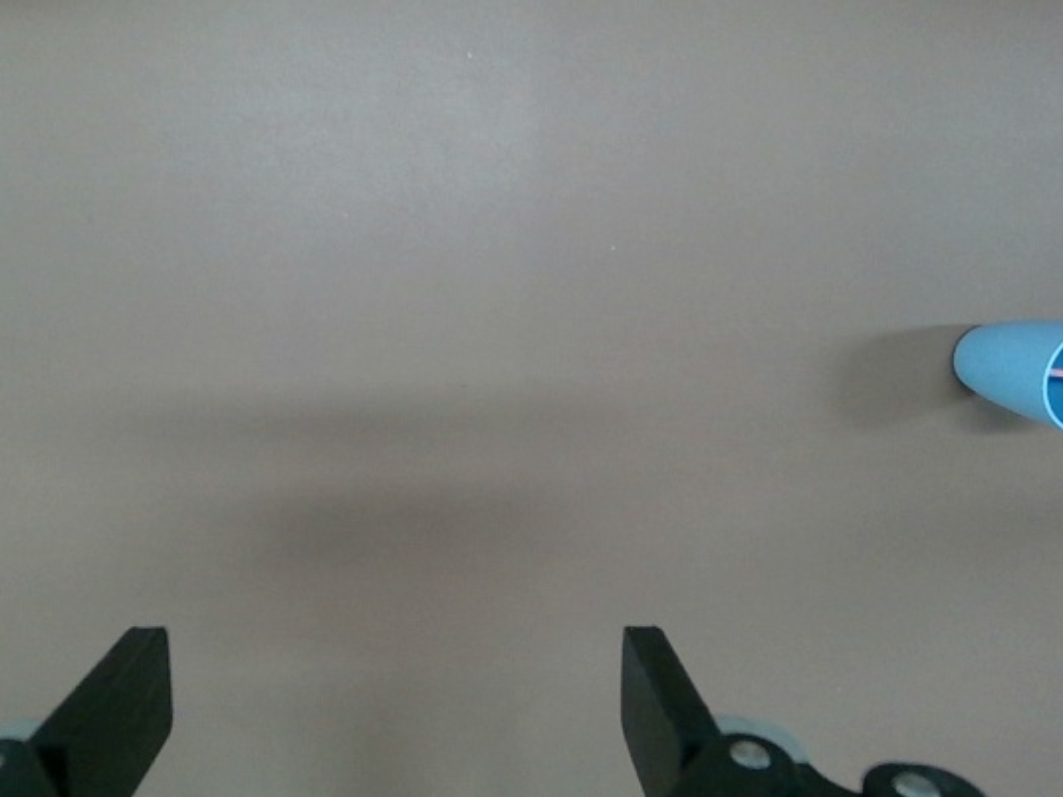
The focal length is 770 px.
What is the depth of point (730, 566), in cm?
63.4
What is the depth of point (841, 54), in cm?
56.2
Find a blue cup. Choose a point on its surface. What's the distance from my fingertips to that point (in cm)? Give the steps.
Where the fingertips would meet: pixel (398, 644), depth: about 16.4 cm
Blue cup: pixel (1020, 363), depth: about 53.8 cm
Ahead = object depth - fingertip depth = 53.8 - 16.4 = 37.4 cm
Right of the fingertips: about 41.6 cm
Down from the fingertips: about -5.5 cm
Total distance = sqrt(ahead^2 + right^2 + down^2) = sqrt(37.4^2 + 41.6^2 + (-5.5)^2) = 56.2 cm
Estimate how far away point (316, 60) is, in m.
0.539
